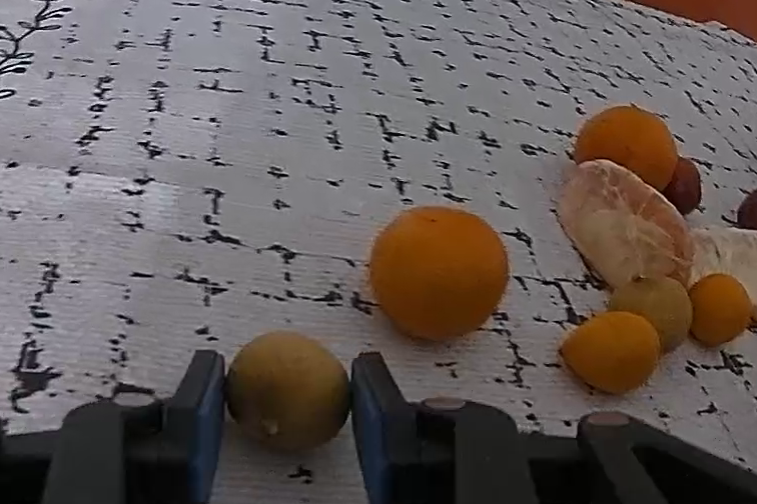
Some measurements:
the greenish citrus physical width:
2.6 cm.
